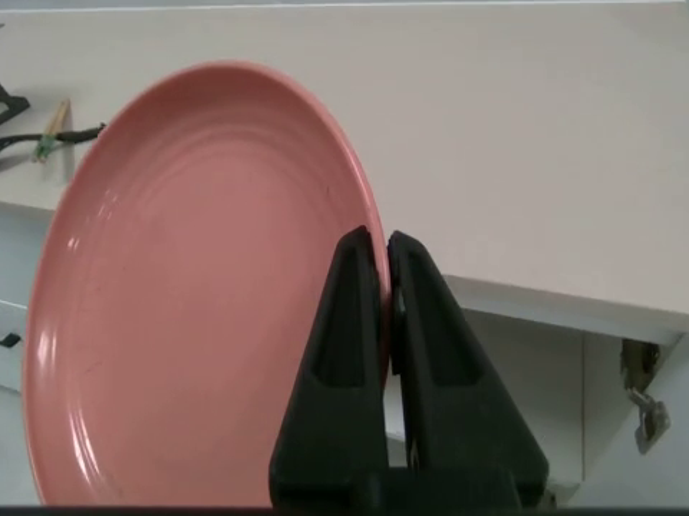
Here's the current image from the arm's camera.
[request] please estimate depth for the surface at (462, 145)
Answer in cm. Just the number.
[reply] 43.7
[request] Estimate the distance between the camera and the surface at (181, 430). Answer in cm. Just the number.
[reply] 16.0
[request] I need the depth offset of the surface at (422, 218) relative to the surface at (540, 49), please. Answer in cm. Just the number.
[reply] -21.1
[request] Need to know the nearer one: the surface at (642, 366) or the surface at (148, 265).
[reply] surface at (148, 265)
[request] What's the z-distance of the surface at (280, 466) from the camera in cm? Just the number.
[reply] 6.7
